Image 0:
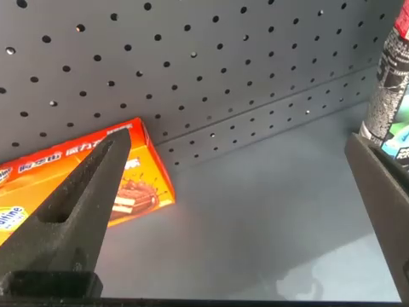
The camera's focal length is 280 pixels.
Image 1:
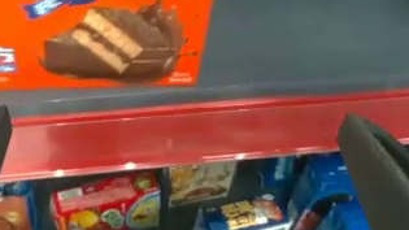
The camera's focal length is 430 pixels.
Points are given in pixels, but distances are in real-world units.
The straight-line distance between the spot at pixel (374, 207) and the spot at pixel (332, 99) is 16.6 centimeters.
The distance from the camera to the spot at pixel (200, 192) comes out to 62.3 centimeters.
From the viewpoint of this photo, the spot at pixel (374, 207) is 11.2 centimeters away.
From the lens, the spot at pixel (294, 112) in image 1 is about 26.4 centimeters away.
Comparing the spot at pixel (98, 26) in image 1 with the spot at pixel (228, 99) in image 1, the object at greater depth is the spot at pixel (228, 99) in image 1.
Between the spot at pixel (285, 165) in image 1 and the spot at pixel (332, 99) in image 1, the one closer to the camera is the spot at pixel (332, 99) in image 1.
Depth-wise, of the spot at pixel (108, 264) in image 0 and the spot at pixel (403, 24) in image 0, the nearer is the spot at pixel (403, 24) in image 0.
